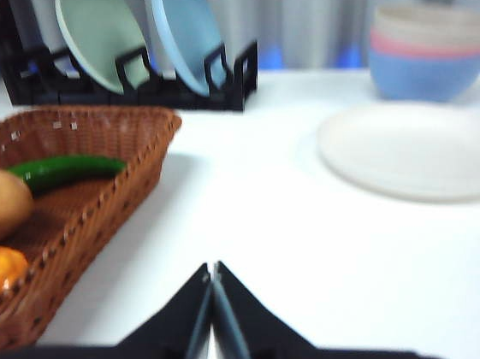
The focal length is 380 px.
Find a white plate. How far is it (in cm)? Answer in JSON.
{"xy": [406, 150], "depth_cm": 42.4}
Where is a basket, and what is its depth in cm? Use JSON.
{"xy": [75, 218], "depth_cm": 25.0}
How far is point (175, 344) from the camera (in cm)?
7.9
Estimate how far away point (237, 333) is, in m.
0.09
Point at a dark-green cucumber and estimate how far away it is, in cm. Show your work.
Position in the image: (50, 173)
Edge pixels: (64, 156), (70, 182)
Apparent size = √((70 - 64)² + (182 - 156)²) = 27 px
Real size ≈ 2.7 cm
Distance from the camera = focal length · real size / apparent size = 380 · 2.7 / 27 = 38.0 cm
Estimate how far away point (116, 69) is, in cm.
64.1
